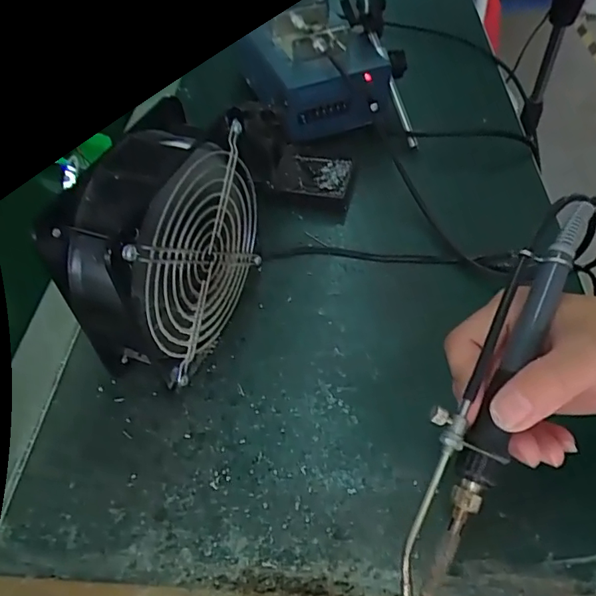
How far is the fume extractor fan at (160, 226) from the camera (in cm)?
33.1
